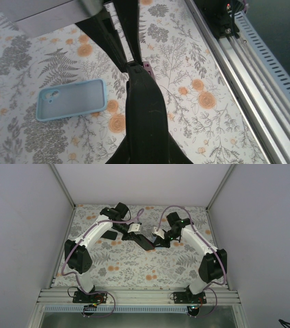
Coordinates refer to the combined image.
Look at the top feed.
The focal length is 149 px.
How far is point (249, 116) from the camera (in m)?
0.317
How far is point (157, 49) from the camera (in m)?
0.394
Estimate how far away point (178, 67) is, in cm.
37.0
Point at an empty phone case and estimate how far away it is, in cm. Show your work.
Location: (73, 104)
Edge pixels: (36, 106), (106, 93)
Apparent span = sqrt((106 - 36)^2 + (106 - 93)^2) = 71 px
Actual span: about 15.7 cm
Depth = focal length * actual span / apparent span = 149 * 15.7 / 71 = 32.9 cm
